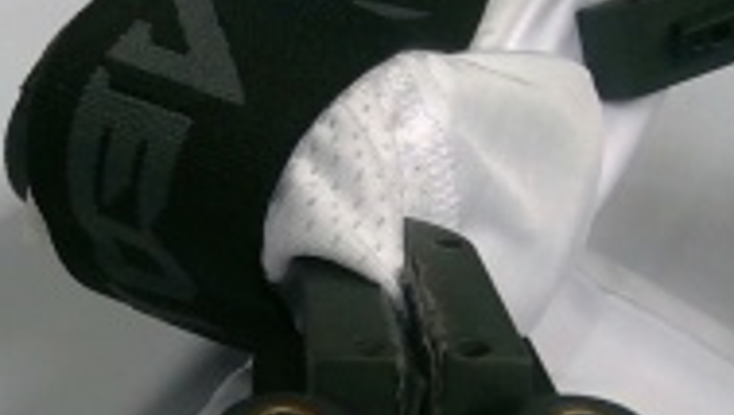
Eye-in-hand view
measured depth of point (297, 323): 4.2in
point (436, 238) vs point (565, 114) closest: point (436, 238)
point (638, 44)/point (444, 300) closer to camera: point (444, 300)
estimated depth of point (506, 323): 3.5in
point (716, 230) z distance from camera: 12.2in
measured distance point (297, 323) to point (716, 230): 9.6in
